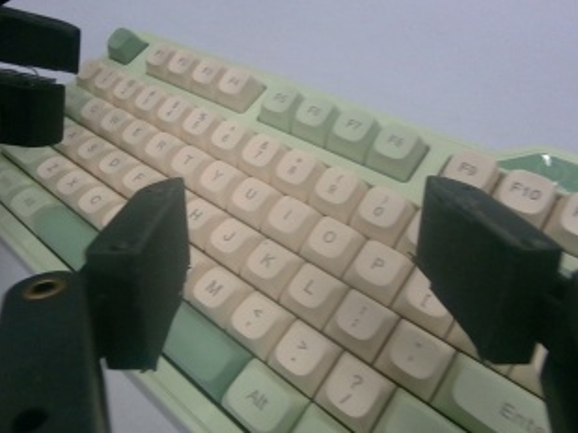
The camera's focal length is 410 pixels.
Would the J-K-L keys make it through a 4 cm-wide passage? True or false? true
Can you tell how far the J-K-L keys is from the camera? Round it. ~14 cm
